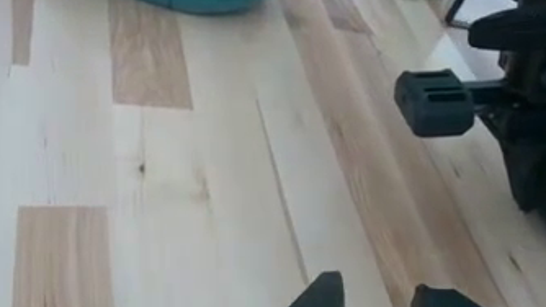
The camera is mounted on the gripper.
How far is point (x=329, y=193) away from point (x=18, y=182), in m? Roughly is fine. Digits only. 0.16
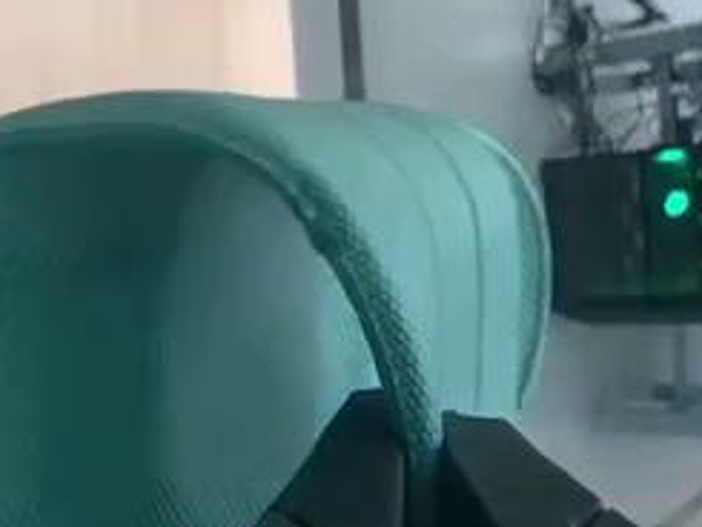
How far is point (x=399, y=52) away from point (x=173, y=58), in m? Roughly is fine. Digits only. 2.03
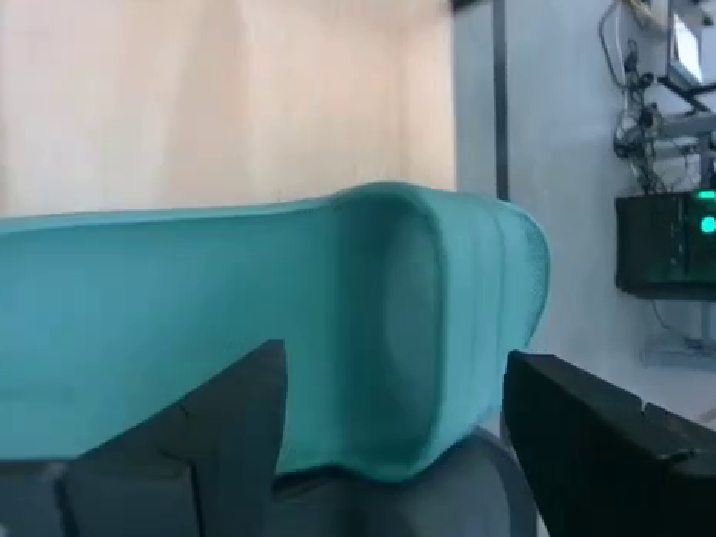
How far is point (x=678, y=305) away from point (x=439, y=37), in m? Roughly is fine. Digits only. 2.91
